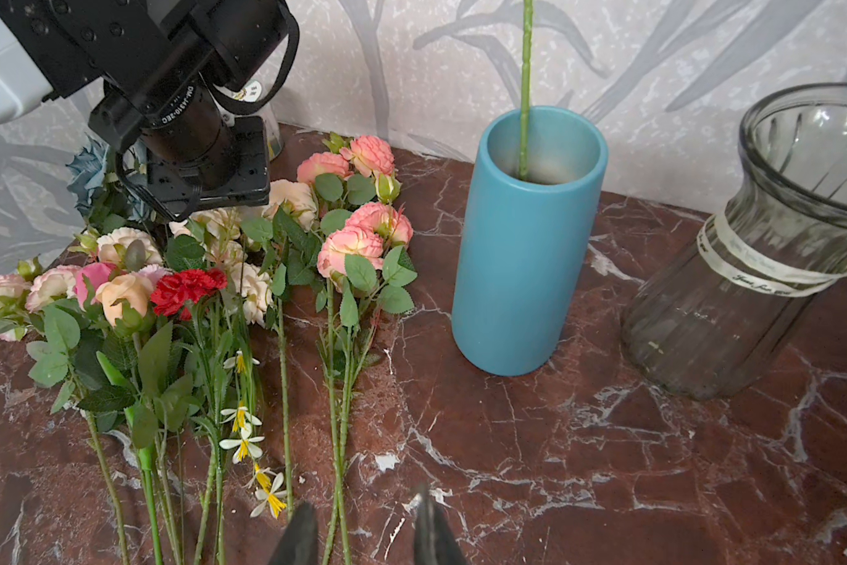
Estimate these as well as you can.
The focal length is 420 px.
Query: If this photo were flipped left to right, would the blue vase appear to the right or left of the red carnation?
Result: left
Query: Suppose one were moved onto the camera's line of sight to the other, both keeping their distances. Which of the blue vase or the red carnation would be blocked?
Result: the red carnation
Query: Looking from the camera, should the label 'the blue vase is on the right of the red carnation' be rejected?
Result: no
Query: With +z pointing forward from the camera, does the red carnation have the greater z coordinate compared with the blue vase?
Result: yes
